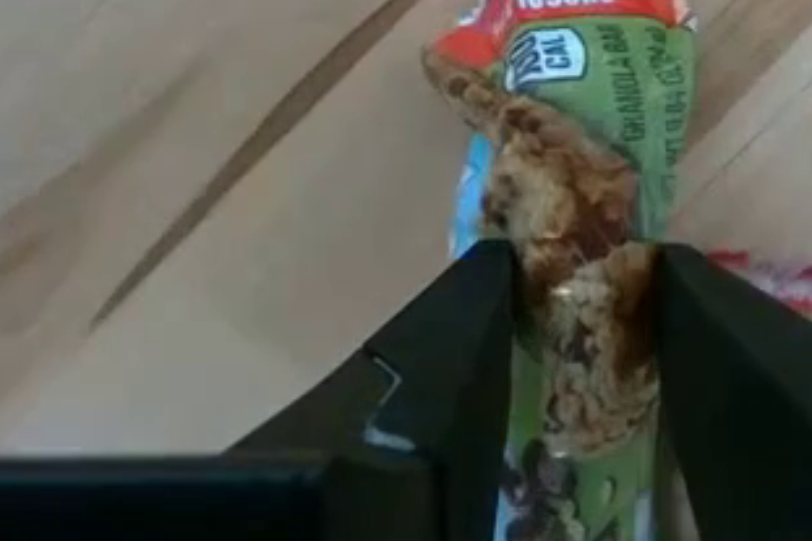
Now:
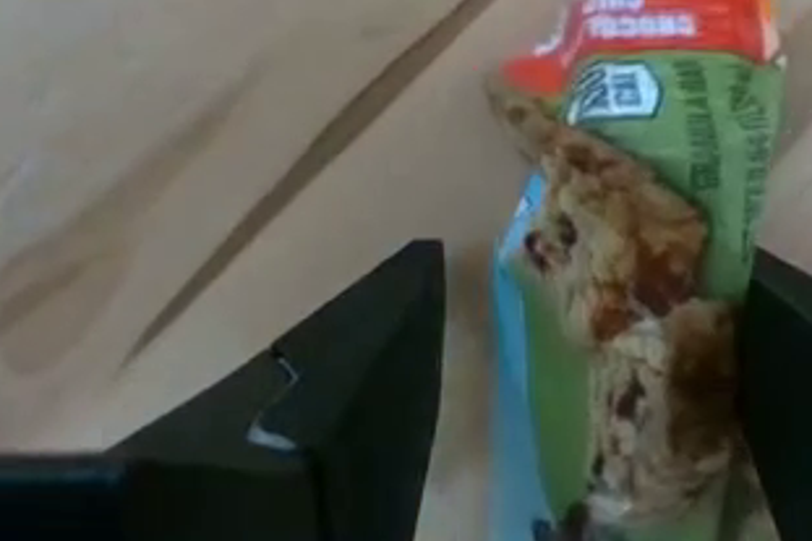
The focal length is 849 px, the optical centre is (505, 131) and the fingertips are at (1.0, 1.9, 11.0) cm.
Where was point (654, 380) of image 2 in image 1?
[598, 318]
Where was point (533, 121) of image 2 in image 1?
[474, 90]
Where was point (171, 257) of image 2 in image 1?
[130, 228]
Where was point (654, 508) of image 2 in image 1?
[604, 438]
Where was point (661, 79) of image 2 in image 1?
[587, 43]
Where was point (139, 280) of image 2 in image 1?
[101, 250]
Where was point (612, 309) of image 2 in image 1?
[557, 256]
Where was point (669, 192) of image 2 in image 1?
[602, 145]
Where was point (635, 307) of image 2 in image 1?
[578, 252]
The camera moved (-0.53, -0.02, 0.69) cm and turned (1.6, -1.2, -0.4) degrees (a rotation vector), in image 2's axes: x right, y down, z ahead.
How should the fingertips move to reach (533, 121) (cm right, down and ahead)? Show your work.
Match in image 1: (474, 90)
Lens distortion: small
Corrected for the turn = (474, 90) rotated by (-1.6, 1.2, 0.4) degrees = (492, 114)
Disparity in x = 492 - 533 = -41 px
Pixels from centre = 492 - 505 = -13 px
Depth = (focal length * move right - pixels from centre * move ahead) / disparity = (849 * (-0.53) - (-13) * 0.69) / (-41) = (-449.97 - (-8.97)) / (-41) = -441 / (-41) = 10.8 cm
Right of the camera = (x - centre x) * depth / focal length = (533 - 505) * 10.8 / 849 = 0.4 cm
Down from the camera = (y - centre y) * depth / focal length = (121 - 131) * 10.8 / 849 = -0.1 cm
Offset = (right, down, depth) - fingertips = (0.4, -0.1, 10.8) - (1.0, 1.9, 11.0) = (-0.6, -2.0, -0.2) cm
Between the fingers? no
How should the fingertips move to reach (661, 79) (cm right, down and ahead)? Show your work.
Match in image 1: (587, 43)
Lens distortion: small
Corrected for the turn = (587, 43) rotated by (-1.6, 1.2, 0.4) degrees = (605, 67)
Disparity in x = 605 - 661 = -56 px
Pixels from centre = 605 - 505 = 100 px
Depth = (focal length * move right - pixels from centre * move ahead) / disparity = (849 * (-0.53) - 100 * 0.69) / (-56) = (-449.97 - 69) / (-56) = -518.97 / (-56) = 9.3 cm
Right of the camera = (x - centre x) * depth / focal length = (661 - 505) * 9.3 / 849 = 1.7 cm
Down from the camera = (y - centre y) * depth / focal length = (79 - 131) * 9.3 / 849 = -0.6 cm
Offset = (right, down, depth) - fingertips = (1.7, -0.6, 9.3) - (1.0, 1.9, 11.0) = (0.7, -2.5, -1.7) cm
Between the fingers? no
